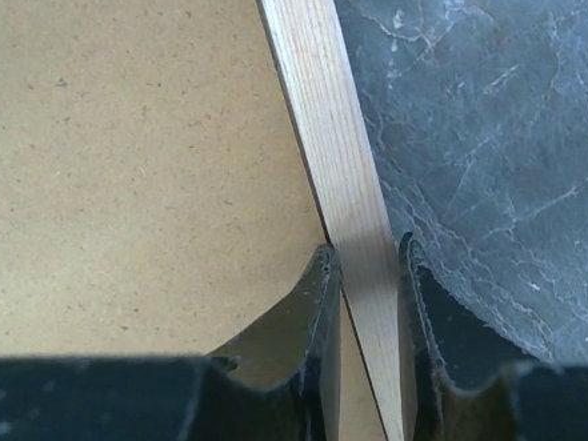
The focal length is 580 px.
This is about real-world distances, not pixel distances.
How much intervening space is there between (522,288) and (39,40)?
0.146 metres

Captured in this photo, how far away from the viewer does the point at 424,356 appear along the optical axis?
77 millimetres

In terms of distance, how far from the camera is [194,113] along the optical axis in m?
0.141

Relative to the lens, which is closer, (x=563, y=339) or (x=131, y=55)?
(x=131, y=55)

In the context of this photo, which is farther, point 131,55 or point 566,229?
point 566,229

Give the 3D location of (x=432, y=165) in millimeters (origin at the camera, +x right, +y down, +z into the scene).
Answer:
(39, -15, 159)

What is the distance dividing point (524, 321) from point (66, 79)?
0.146 meters

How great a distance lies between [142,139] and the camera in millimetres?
142

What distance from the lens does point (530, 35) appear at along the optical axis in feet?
0.491

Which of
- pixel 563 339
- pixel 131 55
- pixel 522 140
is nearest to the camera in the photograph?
pixel 131 55

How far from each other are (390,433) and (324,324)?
10.4 centimetres

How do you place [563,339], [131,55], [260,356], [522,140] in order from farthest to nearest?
[563,339] → [522,140] → [131,55] → [260,356]

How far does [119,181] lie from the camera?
145 mm

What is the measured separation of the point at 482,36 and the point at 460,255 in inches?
2.51

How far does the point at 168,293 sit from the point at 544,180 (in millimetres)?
111

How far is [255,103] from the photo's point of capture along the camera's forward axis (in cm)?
14.1

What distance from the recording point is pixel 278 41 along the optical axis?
0.448 ft

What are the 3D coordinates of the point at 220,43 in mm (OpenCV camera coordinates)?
(-17, -42, 136)

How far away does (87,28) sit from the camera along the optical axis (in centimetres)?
13.4

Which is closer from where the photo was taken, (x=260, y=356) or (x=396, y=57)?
(x=260, y=356)

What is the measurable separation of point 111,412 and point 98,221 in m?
0.119

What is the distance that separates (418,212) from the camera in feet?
0.537

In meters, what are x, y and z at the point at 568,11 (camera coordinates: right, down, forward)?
(0.076, -0.058, 0.148)
